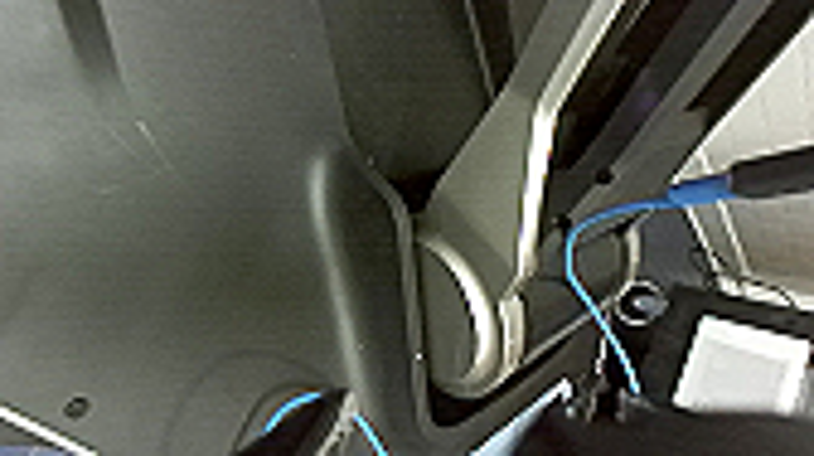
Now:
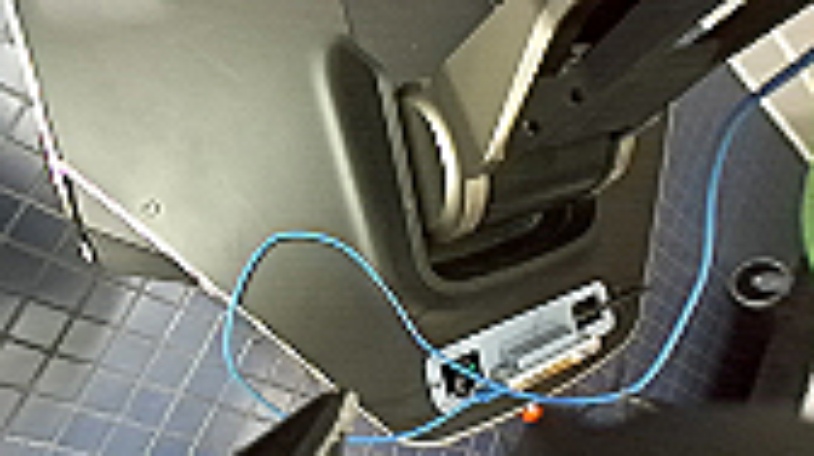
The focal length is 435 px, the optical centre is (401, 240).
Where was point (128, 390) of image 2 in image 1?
out of view
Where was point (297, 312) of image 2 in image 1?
out of view
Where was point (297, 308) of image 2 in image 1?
out of view
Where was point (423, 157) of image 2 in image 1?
[446, 317]
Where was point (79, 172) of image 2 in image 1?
out of view
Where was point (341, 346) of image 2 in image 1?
out of view
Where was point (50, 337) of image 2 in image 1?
out of view
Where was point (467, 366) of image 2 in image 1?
out of view
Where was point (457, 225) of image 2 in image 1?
[478, 394]
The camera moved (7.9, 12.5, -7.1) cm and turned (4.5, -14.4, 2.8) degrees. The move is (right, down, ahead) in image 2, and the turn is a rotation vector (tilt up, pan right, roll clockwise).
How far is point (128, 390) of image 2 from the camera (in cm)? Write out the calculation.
Match in image 1: out of view, so can't triangulate
Depth ≈ 56.8 cm
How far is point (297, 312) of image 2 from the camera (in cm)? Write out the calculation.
Match in image 1: out of view, so can't triangulate
Depth ≈ 33.1 cm
